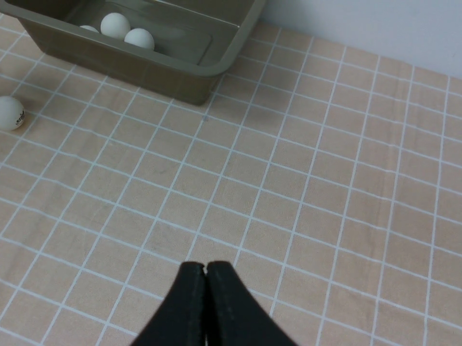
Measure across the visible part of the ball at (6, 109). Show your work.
Physical size ≈ 4.0 cm
Edges: (6, 96), (6, 130)
Apparent size = 130 − 96 = 34 px
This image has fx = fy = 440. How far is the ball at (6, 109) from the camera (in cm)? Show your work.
Depth = focal length × physical size ÷ apparent size = 440 × 4.0 ÷ 34 = 51.8 cm
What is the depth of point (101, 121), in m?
0.544
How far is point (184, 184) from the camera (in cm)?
50.1
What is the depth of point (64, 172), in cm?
50.3
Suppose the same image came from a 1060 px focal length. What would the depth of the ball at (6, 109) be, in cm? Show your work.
Depth = focal length × physical size ÷ apparent size = 1060 × 4.0 ÷ 34 = 124.7 cm
